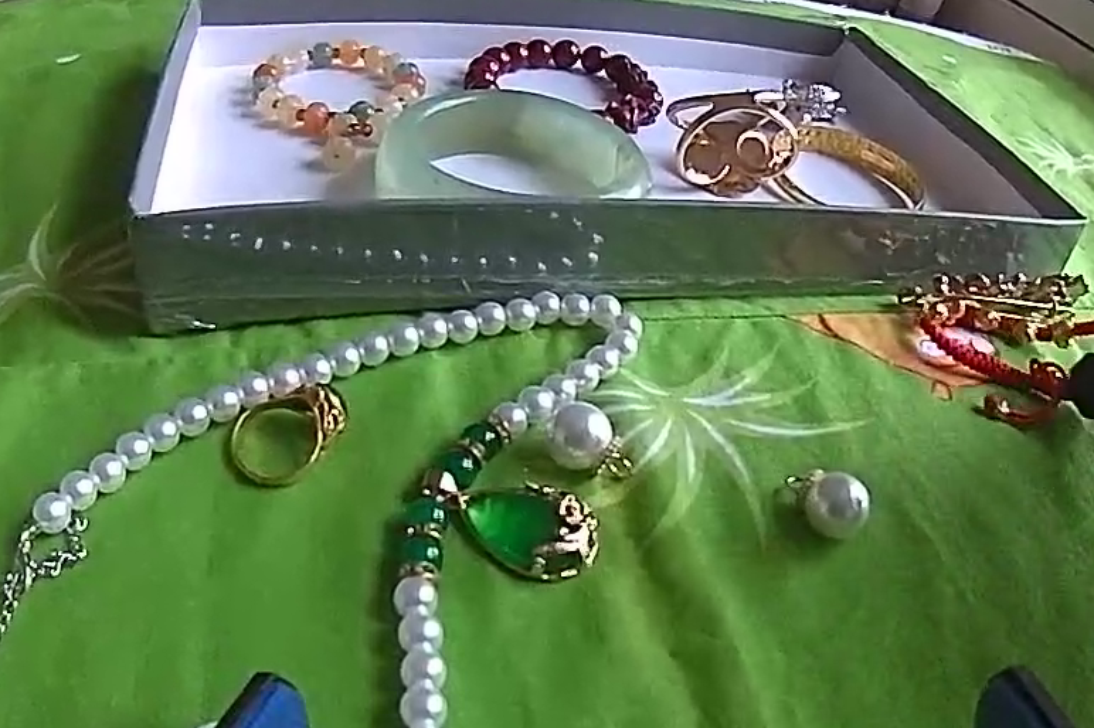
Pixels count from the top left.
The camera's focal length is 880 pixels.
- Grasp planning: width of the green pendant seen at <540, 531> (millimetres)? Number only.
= 23
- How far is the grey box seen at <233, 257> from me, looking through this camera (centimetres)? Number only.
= 17.2
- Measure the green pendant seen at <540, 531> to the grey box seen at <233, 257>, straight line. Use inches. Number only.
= 3.6
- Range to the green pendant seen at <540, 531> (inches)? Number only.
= 6.3
